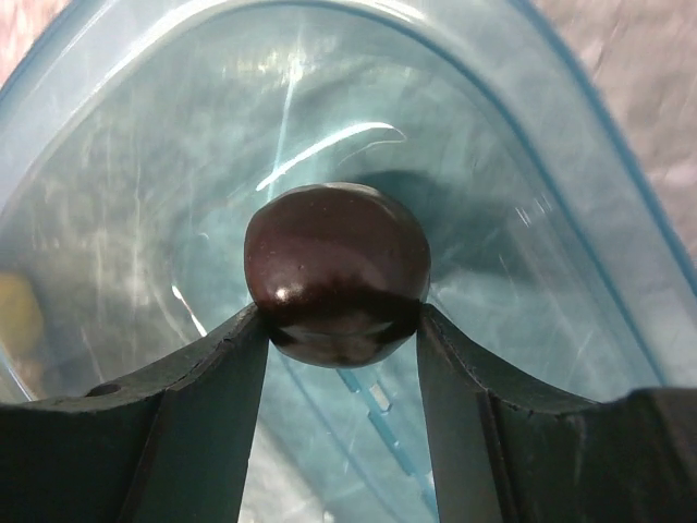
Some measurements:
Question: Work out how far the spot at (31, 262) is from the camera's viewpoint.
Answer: 28.1 centimeters

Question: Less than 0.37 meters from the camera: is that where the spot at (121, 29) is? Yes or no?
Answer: yes

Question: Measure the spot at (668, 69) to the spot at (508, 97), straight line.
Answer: 4.4 centimeters

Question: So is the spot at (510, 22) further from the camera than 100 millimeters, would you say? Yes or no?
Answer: yes

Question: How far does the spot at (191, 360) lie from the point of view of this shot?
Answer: 9.2 centimeters

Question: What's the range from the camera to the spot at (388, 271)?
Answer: 12.8 centimeters

